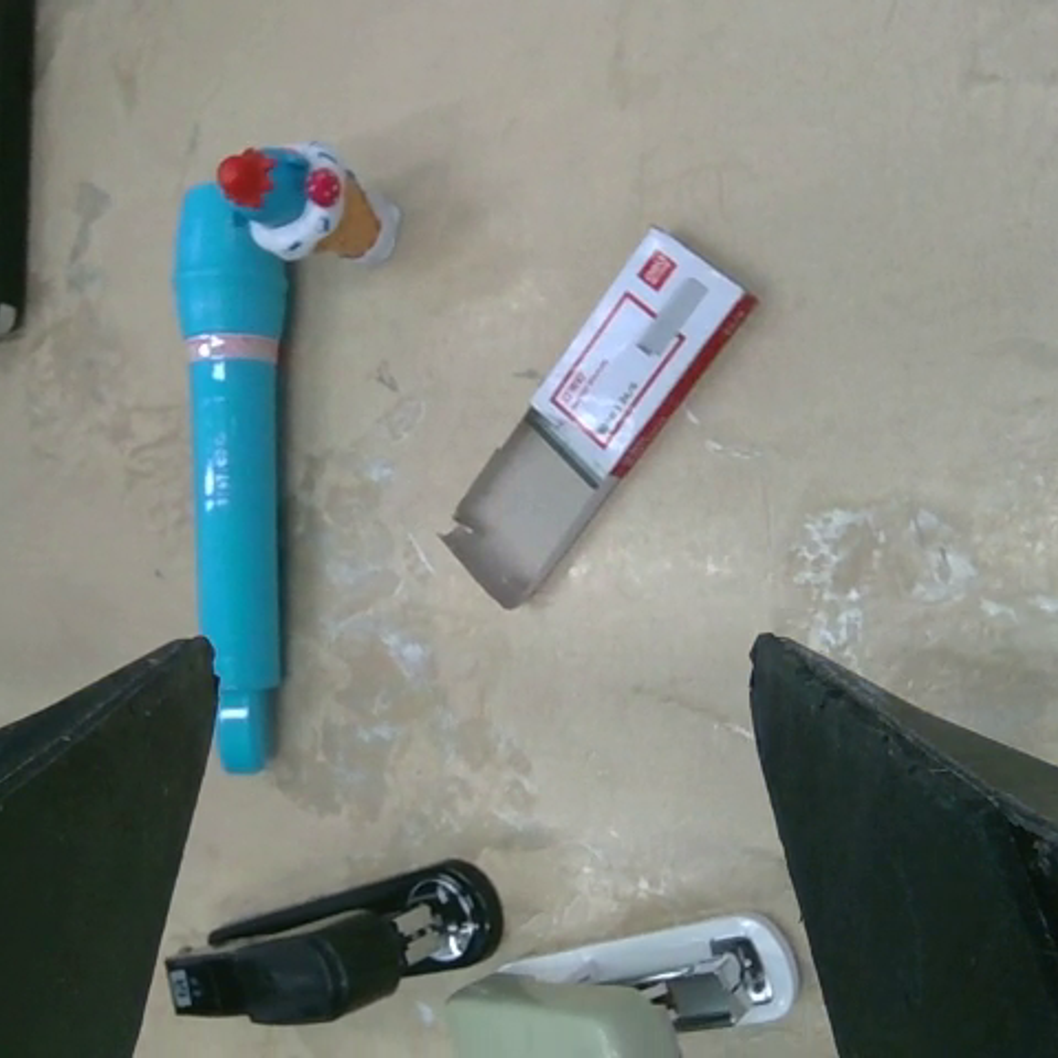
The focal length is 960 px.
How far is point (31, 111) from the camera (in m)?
0.524
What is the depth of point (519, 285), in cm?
33.6
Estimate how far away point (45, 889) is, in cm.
9.2
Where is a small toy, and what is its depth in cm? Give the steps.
Location: (294, 192)
Edges: (306, 255), (310, 142)
Size in pixels = √((310 - 306)² + (255 - 142)²) = 113 px
Real size ≈ 3.7 cm
Depth = focal length · real size / size in pixels = 960 · 3.7 / 113 = 31.4 cm
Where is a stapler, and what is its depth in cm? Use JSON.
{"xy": [300, 964], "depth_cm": 29.1}
